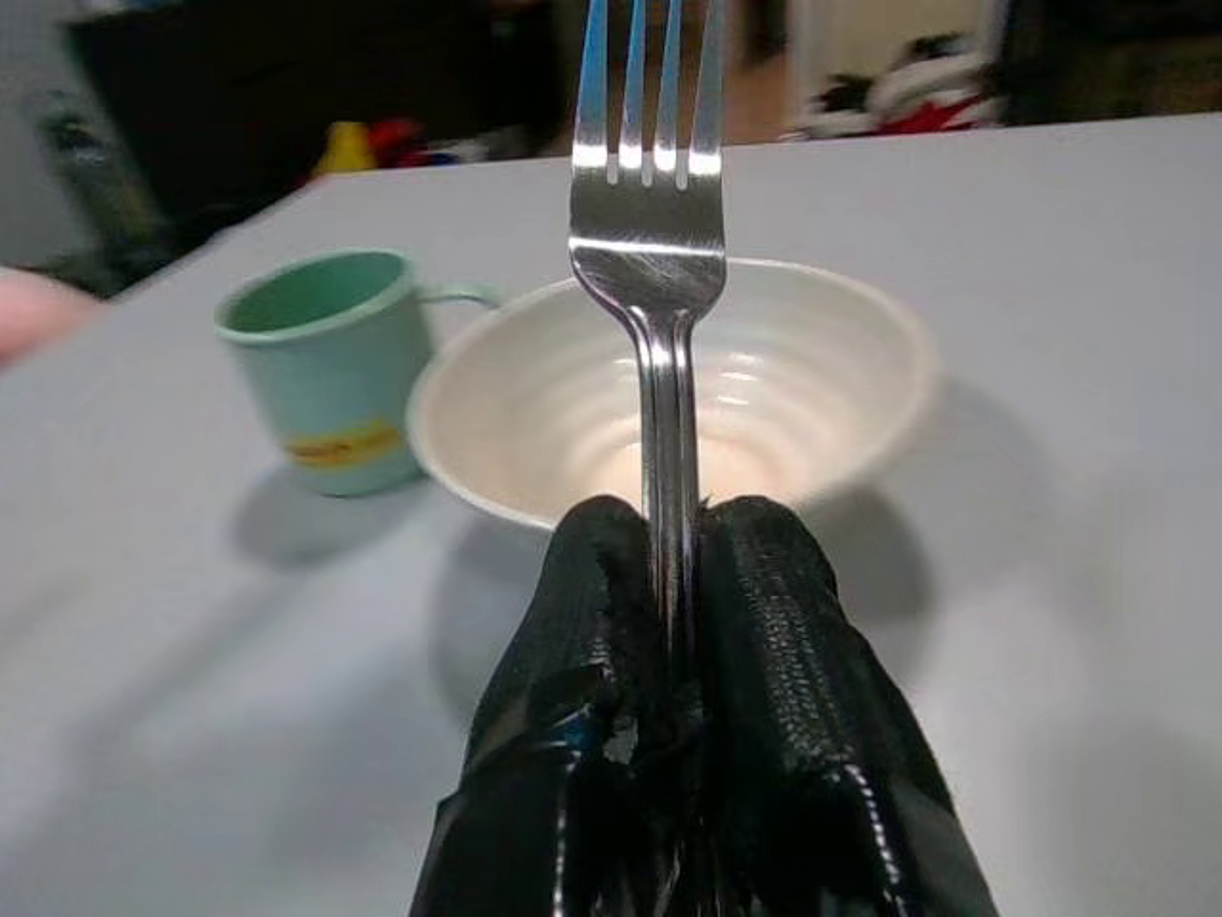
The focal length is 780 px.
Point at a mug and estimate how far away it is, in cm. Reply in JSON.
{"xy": [329, 335], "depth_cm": 27.2}
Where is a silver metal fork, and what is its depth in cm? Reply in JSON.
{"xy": [646, 237], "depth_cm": 11.9}
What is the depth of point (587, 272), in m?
0.117
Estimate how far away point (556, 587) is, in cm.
7.6
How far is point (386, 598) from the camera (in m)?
0.270
